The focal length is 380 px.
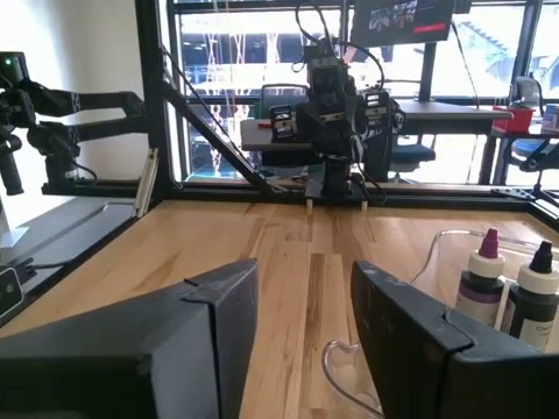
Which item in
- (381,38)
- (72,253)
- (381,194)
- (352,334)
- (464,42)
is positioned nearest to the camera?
(352,334)

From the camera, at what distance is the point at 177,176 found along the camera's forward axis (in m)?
0.820

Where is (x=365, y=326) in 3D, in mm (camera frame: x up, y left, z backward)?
(-29, -21, -93)

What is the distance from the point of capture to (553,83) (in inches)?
120.79

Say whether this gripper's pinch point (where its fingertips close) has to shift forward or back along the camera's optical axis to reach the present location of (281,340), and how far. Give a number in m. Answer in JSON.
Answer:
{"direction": "forward", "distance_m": 0.266}

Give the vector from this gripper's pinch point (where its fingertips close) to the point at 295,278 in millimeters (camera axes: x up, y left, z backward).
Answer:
(-71, -12, -383)

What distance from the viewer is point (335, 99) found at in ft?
1.912

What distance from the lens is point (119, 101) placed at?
748mm

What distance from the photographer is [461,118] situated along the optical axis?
1.127 m

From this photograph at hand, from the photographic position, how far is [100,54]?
9.824ft

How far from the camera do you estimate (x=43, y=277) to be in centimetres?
46.7

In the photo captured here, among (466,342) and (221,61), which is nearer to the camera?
(466,342)

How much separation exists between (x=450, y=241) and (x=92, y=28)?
10.737ft

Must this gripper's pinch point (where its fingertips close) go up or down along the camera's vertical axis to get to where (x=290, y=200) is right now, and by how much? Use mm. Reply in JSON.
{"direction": "up", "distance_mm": 37}

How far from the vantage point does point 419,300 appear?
78mm

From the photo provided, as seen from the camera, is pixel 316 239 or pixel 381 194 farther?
pixel 381 194

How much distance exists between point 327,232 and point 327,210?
0.111m

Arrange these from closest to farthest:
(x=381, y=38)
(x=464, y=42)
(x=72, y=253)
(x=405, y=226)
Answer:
1. (x=72, y=253)
2. (x=405, y=226)
3. (x=381, y=38)
4. (x=464, y=42)

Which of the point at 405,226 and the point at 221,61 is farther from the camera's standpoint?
the point at 221,61

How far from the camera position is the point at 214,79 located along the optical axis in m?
3.350

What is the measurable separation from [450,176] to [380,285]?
275.2cm

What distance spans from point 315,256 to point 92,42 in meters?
3.194

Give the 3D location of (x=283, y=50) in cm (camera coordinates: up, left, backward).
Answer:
(134.6, -3.4, -319.5)

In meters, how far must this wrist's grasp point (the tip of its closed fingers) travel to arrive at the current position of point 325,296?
0.358

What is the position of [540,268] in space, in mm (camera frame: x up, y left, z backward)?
(-46, -205, -296)

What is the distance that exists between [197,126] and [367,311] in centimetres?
72.4

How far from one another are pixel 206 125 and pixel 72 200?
0.372m
